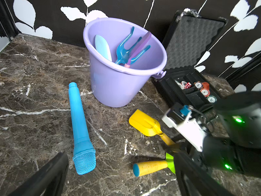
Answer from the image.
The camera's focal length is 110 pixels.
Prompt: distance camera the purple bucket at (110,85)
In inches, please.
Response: Roughly 10.3in from the viewpoint.

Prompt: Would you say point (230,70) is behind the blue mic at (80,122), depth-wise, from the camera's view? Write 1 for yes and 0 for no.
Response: 1

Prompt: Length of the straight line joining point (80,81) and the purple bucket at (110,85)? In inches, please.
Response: 6.6in or so.

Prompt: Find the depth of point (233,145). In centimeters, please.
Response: Around 20.7cm.

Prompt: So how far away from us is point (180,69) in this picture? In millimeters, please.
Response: The depth is 556mm.

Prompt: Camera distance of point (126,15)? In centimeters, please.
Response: Roughly 43.0cm.

